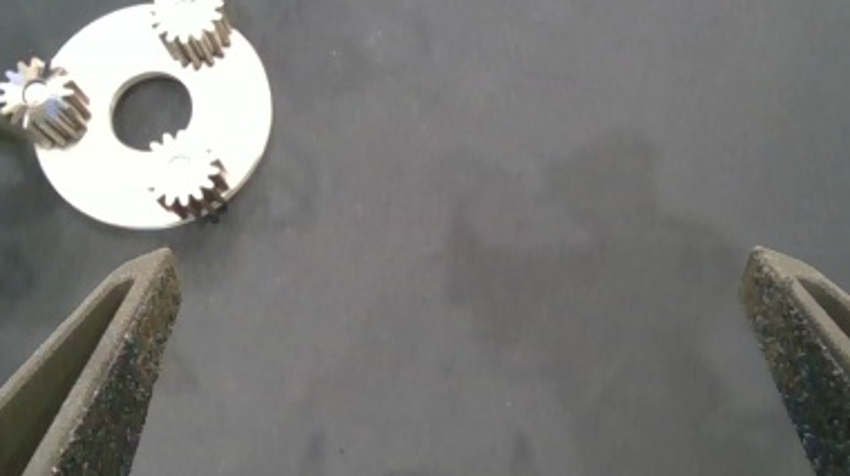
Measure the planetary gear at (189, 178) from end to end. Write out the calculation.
Physical span ≈ 4.4 cm
Edge pixels: (189, 139), (189, 215)
Span in the image = 215 - 139 = 76 px
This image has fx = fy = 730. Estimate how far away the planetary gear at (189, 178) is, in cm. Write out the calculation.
Distance from the camera = focal length × physical span / span in the image = 730 × 4.4 / 76 = 42.3 cm
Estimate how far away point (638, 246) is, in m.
0.40
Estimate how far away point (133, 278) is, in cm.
11.3
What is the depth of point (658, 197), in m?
0.40
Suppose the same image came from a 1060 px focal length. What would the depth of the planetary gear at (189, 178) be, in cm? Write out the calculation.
Distance from the camera = focal length × physical span / span in the image = 1060 × 4.4 / 76 = 61.4 cm
